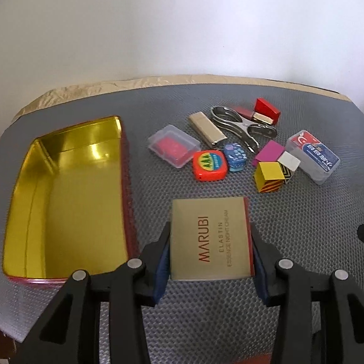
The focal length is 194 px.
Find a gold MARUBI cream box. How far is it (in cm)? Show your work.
Location: (209, 237)
Endpoints: (169, 241), (250, 237)
Size in the image = √((250 - 169)² + (241 - 237)²) = 81 px
Actual size ≈ 3.9 cm
Depth = focal length · actual size / size in the image = 194 · 3.9 / 81 = 9.3 cm
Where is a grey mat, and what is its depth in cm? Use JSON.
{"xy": [322, 210], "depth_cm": 26.5}
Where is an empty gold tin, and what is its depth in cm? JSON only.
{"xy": [66, 197], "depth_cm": 23.6}
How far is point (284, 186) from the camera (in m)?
0.285
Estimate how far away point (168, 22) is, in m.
0.376
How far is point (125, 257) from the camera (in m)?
0.200
